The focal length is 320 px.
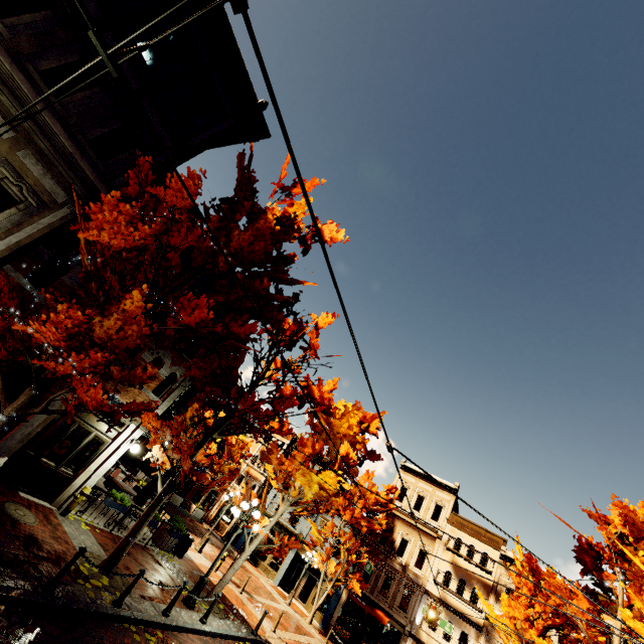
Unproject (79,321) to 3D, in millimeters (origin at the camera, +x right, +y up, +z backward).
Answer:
(-4178, 9, -5559)

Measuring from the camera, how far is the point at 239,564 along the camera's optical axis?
42.5 feet

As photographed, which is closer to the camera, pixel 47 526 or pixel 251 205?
pixel 251 205

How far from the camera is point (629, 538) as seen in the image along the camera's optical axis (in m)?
11.1

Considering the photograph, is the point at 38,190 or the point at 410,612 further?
the point at 410,612

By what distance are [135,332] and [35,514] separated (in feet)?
24.6

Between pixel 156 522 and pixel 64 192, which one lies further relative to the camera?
pixel 156 522

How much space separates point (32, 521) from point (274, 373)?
7.83 m

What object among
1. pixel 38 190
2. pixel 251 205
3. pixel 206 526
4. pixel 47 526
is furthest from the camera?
pixel 206 526

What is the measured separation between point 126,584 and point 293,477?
6281 millimetres

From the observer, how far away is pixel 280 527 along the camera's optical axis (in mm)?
30281

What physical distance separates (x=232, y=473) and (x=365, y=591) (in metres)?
15.0

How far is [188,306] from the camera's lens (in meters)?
6.98

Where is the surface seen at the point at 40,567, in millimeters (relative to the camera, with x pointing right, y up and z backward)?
(-6309, -5496, -7223)

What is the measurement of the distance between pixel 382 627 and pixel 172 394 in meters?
24.6

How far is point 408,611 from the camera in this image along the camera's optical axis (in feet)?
78.5

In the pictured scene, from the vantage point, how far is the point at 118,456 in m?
11.6

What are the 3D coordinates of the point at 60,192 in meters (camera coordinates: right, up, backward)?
(-7.08, 3.51, -8.73)

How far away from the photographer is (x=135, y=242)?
6.14m

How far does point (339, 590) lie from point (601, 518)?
62.6 ft

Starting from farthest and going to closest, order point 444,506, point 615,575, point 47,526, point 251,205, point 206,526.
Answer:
point 206,526
point 444,506
point 615,575
point 47,526
point 251,205

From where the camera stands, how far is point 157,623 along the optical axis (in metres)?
8.54

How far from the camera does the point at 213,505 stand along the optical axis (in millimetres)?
34156
